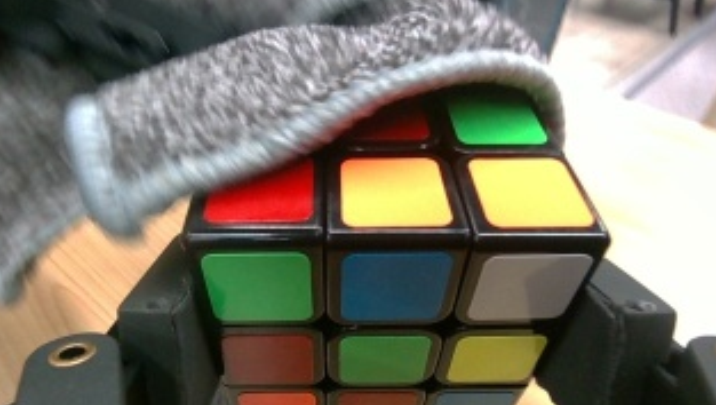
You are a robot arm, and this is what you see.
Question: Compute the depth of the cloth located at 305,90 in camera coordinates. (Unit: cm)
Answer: around 9 centimeters

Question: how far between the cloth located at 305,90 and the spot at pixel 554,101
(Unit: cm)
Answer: around 4 centimeters

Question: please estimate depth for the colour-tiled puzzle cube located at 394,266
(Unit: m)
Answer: around 0.07 meters

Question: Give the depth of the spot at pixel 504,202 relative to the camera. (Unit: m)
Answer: around 0.07 meters

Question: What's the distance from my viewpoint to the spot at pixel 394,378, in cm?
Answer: around 8 centimeters

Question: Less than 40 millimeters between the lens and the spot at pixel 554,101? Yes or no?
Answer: no

